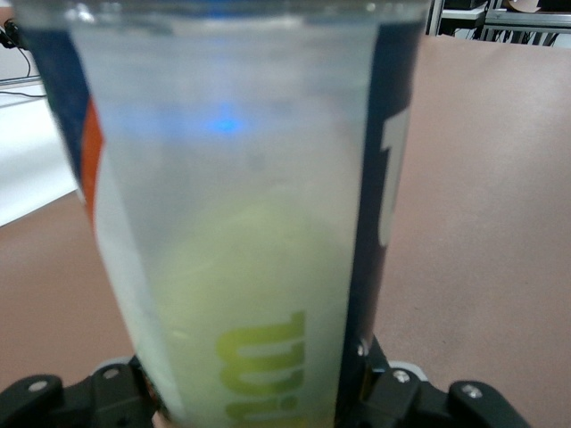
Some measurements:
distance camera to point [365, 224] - 0.078 metres
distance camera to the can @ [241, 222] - 0.068 metres
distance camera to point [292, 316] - 0.080 metres
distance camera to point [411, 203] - 0.368 metres
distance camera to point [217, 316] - 0.078 metres
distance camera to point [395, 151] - 0.109 metres
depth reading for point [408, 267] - 0.295 metres
